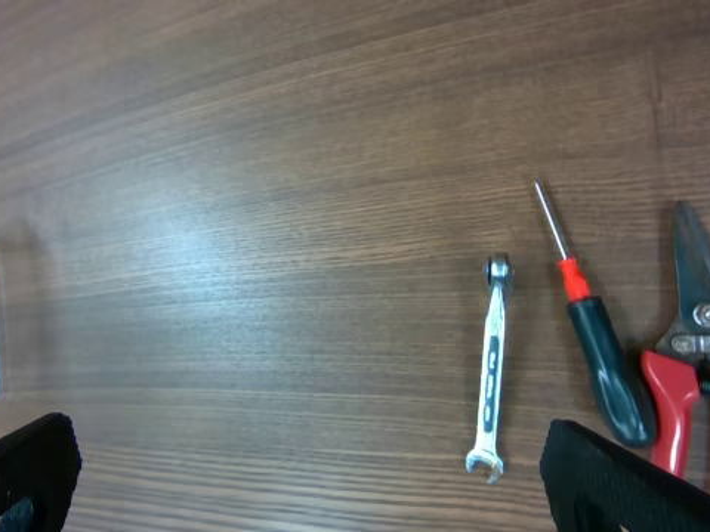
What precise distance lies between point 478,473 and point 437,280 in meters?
0.115

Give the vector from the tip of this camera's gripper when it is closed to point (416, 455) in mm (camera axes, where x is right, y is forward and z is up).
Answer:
(46, 202, -81)

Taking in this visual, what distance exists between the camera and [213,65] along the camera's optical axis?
0.370 meters

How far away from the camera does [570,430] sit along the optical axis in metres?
0.090

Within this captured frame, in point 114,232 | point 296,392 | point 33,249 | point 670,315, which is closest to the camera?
point 670,315

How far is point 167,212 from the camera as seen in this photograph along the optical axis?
371mm

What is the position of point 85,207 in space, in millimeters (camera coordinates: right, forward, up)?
(-237, 399, 51)

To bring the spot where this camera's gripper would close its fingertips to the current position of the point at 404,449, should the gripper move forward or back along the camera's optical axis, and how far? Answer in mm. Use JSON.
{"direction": "forward", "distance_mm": 205}

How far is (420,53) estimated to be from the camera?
320 mm

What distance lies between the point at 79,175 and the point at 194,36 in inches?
6.25

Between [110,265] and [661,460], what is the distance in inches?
15.42

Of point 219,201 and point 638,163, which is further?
point 219,201

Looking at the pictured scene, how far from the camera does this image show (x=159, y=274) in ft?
1.205

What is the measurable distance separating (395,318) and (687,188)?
0.171 metres

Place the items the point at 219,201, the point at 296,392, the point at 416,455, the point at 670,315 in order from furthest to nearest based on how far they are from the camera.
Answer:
the point at 219,201 → the point at 296,392 → the point at 416,455 → the point at 670,315

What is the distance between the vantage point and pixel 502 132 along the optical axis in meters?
0.300

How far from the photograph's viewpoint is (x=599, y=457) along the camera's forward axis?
0.266ft

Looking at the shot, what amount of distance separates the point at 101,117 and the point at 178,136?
9.0 cm

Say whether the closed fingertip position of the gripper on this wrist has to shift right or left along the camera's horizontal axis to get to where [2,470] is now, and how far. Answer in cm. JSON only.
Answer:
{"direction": "left", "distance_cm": 4.4}

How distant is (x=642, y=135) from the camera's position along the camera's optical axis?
0.278 meters

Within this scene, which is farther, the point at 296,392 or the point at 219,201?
the point at 219,201

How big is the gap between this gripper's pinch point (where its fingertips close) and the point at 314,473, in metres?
0.243

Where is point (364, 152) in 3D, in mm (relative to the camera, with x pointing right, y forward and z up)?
(6, 325, 76)

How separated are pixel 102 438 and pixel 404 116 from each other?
339 mm

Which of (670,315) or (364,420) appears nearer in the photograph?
(670,315)

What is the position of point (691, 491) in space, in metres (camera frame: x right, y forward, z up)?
(0.046, 0.070, -0.031)

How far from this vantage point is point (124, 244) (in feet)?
1.249
